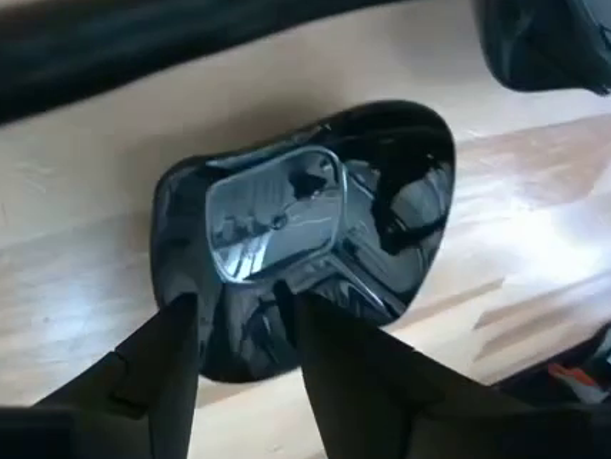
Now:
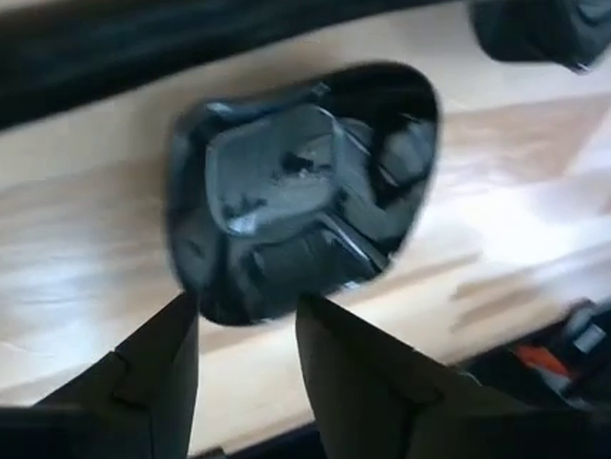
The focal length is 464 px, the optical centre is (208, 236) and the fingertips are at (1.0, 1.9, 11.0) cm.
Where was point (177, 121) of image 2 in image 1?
[167, 175]
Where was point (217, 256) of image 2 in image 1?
[217, 308]
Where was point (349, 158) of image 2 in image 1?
[353, 203]
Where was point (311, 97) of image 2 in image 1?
[313, 139]
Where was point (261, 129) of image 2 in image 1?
[258, 172]
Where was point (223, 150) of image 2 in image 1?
[215, 193]
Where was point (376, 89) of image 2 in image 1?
[381, 129]
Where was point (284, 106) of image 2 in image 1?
[284, 150]
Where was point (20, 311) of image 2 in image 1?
[13, 375]
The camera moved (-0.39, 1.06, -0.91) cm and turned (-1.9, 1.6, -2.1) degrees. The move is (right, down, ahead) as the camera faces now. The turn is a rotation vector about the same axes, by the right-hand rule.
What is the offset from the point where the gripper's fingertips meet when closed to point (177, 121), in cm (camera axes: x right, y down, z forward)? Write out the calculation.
Same point in image 1: (167, 175)
Lens distortion: small
Without the rotation = (167, 175) rotated by (1.9, -1.6, 2.1) degrees = (156, 157)
Shift in y = 157 − 121 = 36 px
Pixels from centre = 157 − 236 = -79 px
Depth = (focal length × move down − pixels from centre × move ahead) / shift = (464 × 1.06 − (-79) × (-0.91)) / 36 = (491.84 − 71.89) / 36 = 419.95 / 36 = 11.7 cm
Right of the camera = (x − centre x) × depth / focal length = (177 − 208) × 11.7 / 464 = -0.8 cm
Down from the camera = (y − centre y) × depth / focal length = (121 − 236) × 11.7 / 464 = -2.9 cm
From the fingertips = (right, down, depth) − fingertips = (-0.8, -2.9, 11.7) − (1.0, 1.9, 11.0) = (-1.8, -4.8, 0.7) cm
Between the fingers? no
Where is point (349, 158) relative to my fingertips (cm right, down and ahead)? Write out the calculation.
Same point in image 1: (353, 203)
Lens distortion: small
Without the rotation = (353, 203) rotated by (1.9, -1.6, 2.1) degrees = (341, 193)
Shift in y = 193 − 158 = 35 px
Pixels from centre = 193 − 236 = -43 px
Depth = (focal length × move down − pixels from centre × move ahead) / shift = (464 × 1.06 − (-43) × (-0.91)) / 35 = (491.84 − 39.13) / 35 = 452.71 / 35 = 12.9 cm
Right of the camera = (x − centre x) × depth / focal length = (349 − 208) × 12.9 / 464 = 3.9 cm
Down from the camera = (y − centre y) × depth / focal length = (158 − 236) × 12.9 / 464 = -2.2 cm
From the fingertips = (right, down, depth) − fingertips = (3.9, -2.2, 12.9) − (1.0, 1.9, 11.0) = (2.9, -4.1, 1.9) cm
Between the fingers? no
